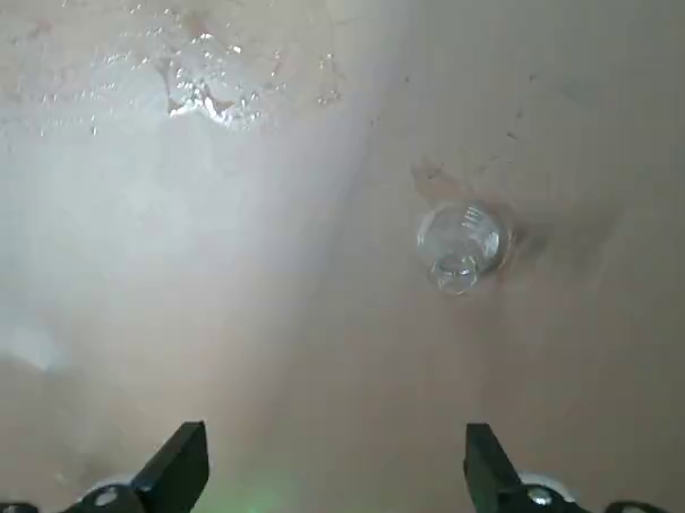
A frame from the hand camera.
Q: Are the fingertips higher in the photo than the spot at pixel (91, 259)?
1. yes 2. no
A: 2
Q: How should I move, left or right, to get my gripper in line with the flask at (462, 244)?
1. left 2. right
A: 2
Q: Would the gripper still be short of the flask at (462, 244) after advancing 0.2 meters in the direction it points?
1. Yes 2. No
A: 1
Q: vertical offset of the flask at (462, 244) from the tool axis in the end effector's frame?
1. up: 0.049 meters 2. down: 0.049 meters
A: 1
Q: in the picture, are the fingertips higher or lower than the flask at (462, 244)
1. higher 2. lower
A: 2
